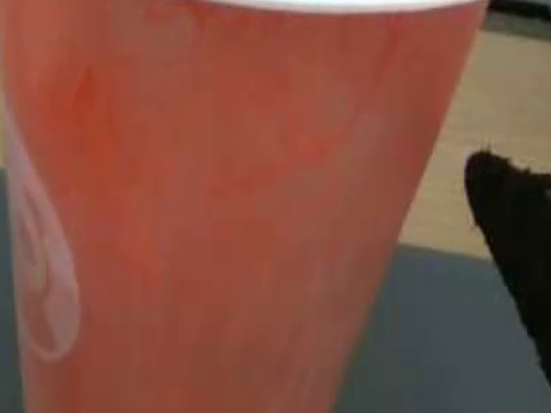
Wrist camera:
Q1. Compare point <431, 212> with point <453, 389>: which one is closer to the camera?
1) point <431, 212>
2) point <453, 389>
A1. 2) point <453, 389>

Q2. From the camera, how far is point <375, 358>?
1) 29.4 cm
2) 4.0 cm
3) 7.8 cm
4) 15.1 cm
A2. 1) 29.4 cm

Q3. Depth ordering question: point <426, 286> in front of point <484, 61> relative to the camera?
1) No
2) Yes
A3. 2) Yes

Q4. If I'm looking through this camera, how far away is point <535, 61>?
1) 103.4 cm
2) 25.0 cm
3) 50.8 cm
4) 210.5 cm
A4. 3) 50.8 cm

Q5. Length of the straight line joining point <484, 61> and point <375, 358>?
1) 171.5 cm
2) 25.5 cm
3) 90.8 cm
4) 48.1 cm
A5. 2) 25.5 cm

